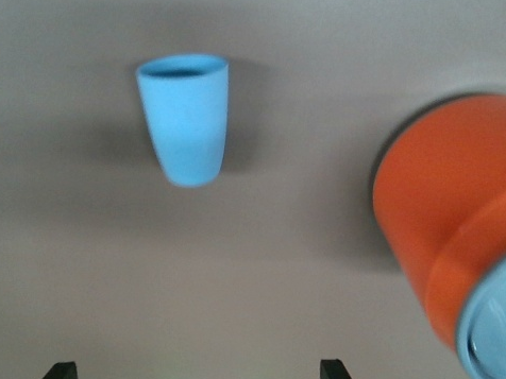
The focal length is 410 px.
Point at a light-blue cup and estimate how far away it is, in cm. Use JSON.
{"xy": [183, 87], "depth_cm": 32.6}
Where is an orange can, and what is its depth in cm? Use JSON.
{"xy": [469, 184], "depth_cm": 28.1}
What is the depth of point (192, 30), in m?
0.361
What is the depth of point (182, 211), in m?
0.459
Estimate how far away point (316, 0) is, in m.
0.341
